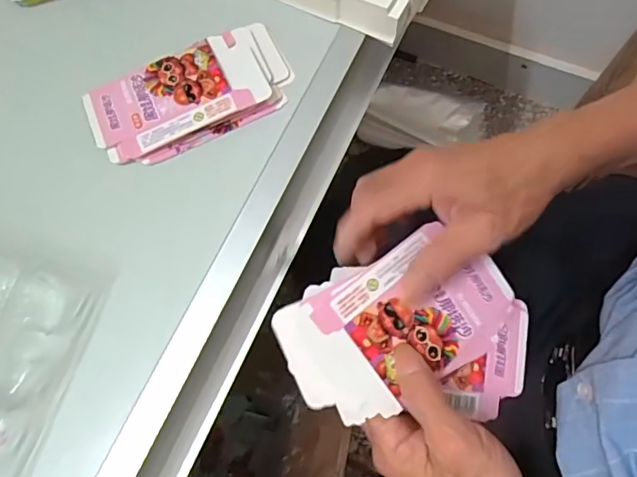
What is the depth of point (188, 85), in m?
0.409
